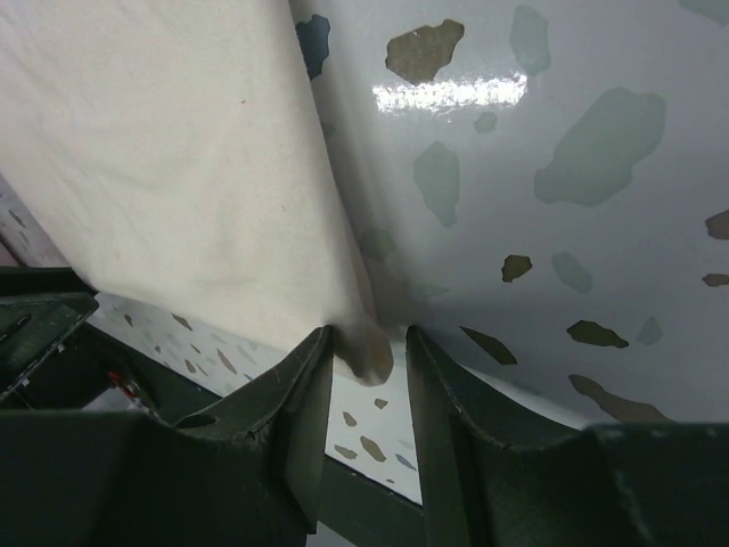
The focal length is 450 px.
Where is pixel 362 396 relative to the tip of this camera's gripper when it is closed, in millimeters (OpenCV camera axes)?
(-3, 33, 50)

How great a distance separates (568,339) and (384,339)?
6.1 centimetres

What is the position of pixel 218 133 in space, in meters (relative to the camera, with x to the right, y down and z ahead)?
(-0.045, -0.043, 0.130)

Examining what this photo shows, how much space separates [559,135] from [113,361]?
19.05 inches

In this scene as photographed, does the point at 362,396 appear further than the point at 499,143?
Yes

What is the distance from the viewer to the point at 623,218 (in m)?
0.088

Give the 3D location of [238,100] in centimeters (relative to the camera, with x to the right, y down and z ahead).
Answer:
(-3.6, -4.7, 11.7)

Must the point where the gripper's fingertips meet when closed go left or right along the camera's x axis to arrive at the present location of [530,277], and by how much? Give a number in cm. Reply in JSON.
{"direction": "right", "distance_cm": 4.0}

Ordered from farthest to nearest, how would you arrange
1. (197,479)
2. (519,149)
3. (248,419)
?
(519,149), (248,419), (197,479)

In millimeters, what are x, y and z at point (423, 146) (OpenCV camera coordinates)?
(12, -31, 105)

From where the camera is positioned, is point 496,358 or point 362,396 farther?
point 362,396

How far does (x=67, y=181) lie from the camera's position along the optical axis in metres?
0.215

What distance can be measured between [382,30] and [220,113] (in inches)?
2.16

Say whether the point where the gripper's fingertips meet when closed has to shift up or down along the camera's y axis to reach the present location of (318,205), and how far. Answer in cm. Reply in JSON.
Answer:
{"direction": "up", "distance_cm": 3.8}

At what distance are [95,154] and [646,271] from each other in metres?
0.200

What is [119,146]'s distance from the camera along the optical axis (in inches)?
6.59

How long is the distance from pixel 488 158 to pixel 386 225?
0.038 meters

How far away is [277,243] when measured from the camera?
140mm

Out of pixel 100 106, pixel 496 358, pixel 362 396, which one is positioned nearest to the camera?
pixel 496 358

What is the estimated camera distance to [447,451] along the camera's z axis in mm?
73

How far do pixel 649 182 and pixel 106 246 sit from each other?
0.238 m

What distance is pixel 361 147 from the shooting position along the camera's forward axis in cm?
11.6

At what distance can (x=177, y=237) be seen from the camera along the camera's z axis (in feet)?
0.584

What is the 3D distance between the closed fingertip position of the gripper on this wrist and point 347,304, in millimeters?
17

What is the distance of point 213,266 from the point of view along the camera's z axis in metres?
0.171

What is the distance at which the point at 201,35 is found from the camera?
0.113 meters

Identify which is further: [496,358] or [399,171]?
[496,358]
